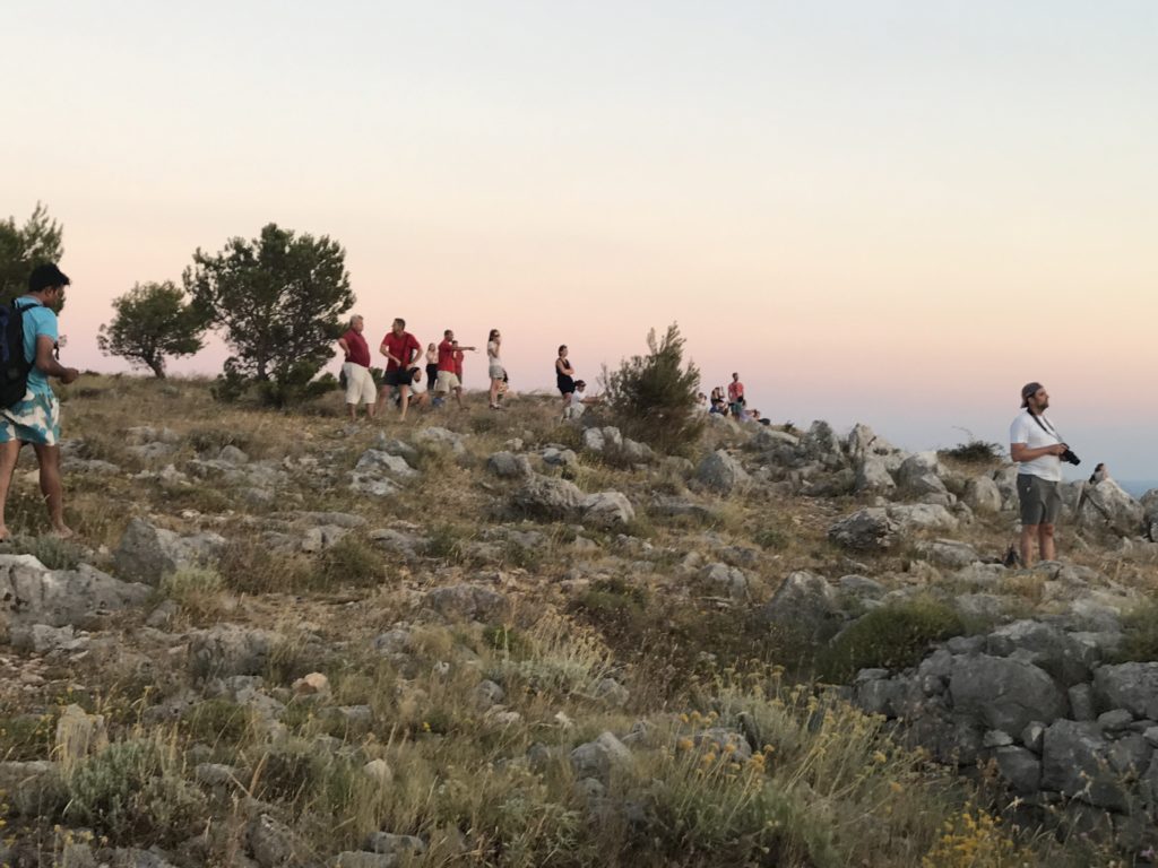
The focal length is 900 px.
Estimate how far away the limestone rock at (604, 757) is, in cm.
437.1
